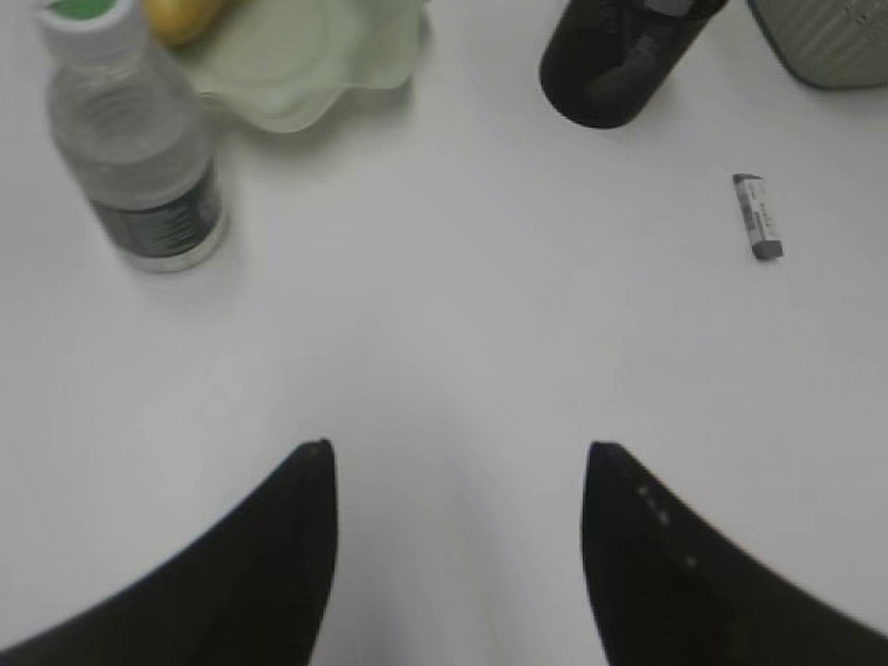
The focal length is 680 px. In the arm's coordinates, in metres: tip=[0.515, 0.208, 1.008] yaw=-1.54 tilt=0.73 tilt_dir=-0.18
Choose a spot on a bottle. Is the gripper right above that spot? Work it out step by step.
Bottle: at (131, 135)
Going straight down, the gripper lands at: (357, 529)
Error right in the picture ~ -0.104 m
Error up in the picture ~ 0.141 m
Picture right, in the arm's axes = (cos(yaw), sin(yaw)) = (cos(-1.54), sin(-1.54)) = (0.031, -1.000)
Picture up, in the arm's axes = (-sin(yaw), cos(yaw)) = (1.000, 0.031)
Move = error right * picture right + error up * picture up = -0.104 * (0.031, -1.000) + 0.141 * (1.000, 0.031) = (0.138, 0.108) m
Target = tip + move = (0.515, 0.208) + (0.138, 0.108) = (0.653, 0.316) m
Length of the move = sqrt(0.138**2 + 0.108**2) = 0.175 m
Lined up (within 0.02 m)? 0.175 >= 0.02, so no
